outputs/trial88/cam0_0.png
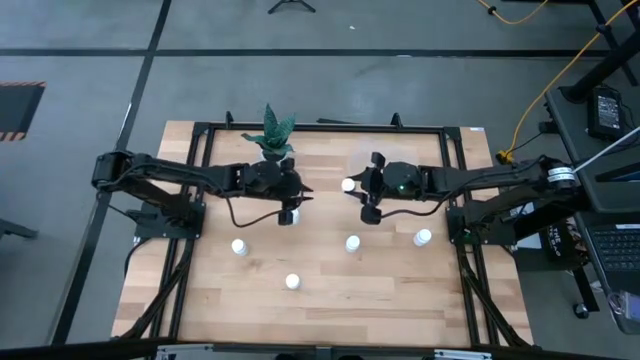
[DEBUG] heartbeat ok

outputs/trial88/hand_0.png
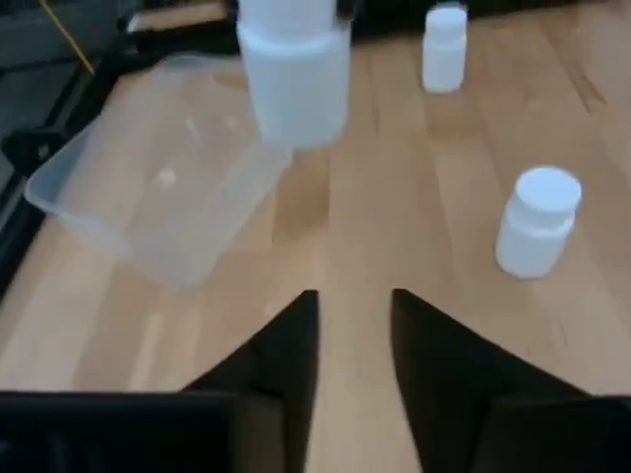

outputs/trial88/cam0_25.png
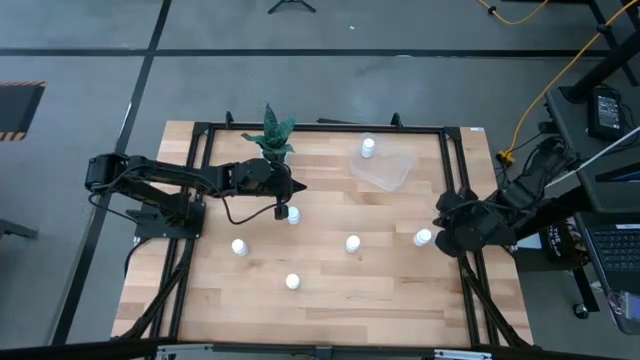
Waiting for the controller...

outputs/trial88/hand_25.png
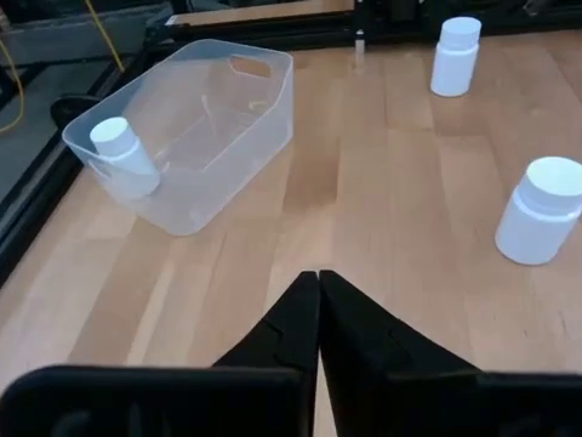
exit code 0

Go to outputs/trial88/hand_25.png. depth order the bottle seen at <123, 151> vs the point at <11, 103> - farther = point at <11, 103>
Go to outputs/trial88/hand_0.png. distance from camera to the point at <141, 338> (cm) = 31.6
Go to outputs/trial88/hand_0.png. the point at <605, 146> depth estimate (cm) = 34.5
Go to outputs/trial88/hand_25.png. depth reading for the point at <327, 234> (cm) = 32.6
